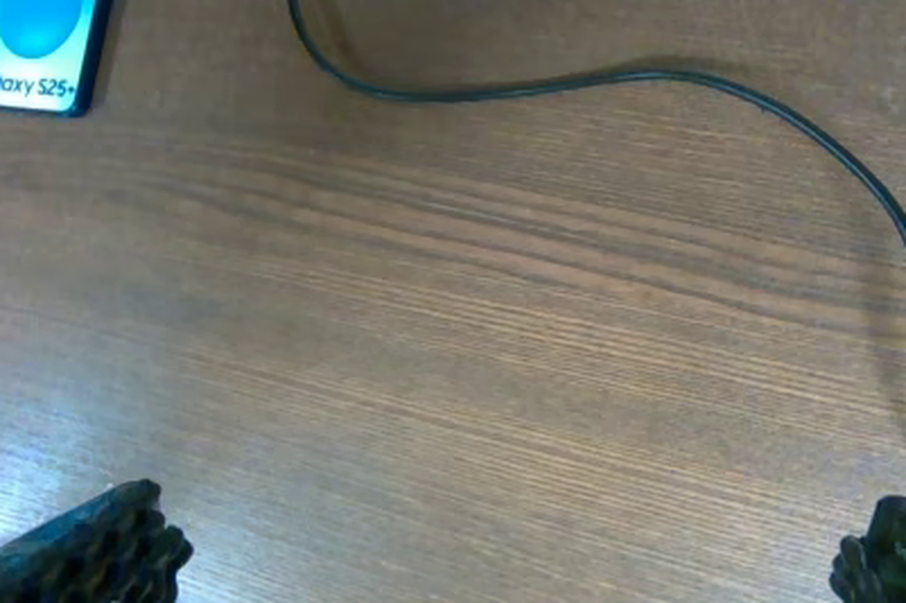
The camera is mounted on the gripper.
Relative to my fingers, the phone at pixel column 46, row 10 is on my left.
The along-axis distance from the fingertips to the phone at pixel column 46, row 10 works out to 326 millimetres.
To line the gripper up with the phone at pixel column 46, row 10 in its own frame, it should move 250 millimetres to the left and 32 millimetres up.
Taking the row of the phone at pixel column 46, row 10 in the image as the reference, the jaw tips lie below it.
